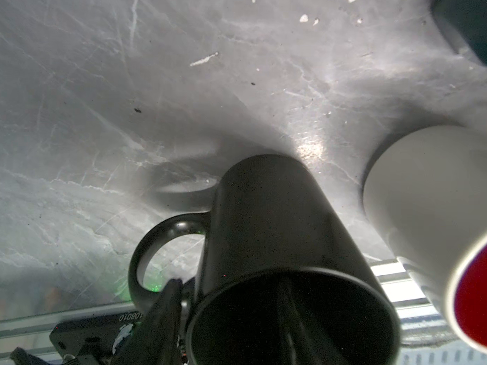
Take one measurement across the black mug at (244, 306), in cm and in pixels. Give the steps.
True size ~ 7.5 cm
Opposite edges: (185, 344), (352, 240)
Size in pixels = sqrt((352 - 185)**2 + (344 - 240)**2) = 197 px
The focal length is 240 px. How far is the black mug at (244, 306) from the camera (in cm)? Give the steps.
Distance = focal length * true size / size in pixels = 240 * 7.5 / 197 = 9.1 cm
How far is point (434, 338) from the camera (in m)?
0.210
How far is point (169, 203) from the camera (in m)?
0.182
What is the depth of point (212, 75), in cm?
14.8
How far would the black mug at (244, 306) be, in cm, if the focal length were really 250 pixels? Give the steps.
Distance = focal length * true size / size in pixels = 250 * 7.5 / 197 = 9.5 cm
